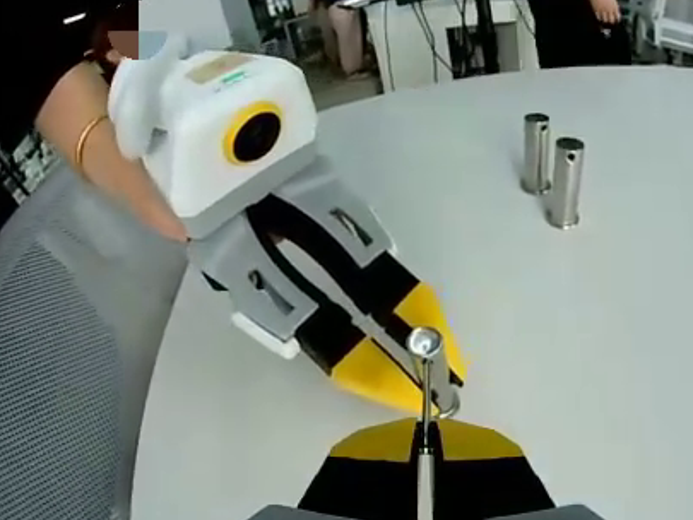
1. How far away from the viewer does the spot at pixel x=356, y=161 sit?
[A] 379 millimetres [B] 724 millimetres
[A]
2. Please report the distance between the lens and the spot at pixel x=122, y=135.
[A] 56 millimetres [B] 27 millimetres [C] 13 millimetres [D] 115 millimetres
[D]
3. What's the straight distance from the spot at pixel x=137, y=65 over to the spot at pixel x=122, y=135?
28 millimetres.
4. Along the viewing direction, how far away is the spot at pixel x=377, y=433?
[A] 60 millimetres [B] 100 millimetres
[B]
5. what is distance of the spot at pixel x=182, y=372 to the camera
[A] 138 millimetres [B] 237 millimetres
[B]
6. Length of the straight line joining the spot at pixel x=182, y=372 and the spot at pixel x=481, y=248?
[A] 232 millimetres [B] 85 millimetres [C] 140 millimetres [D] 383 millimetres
[A]
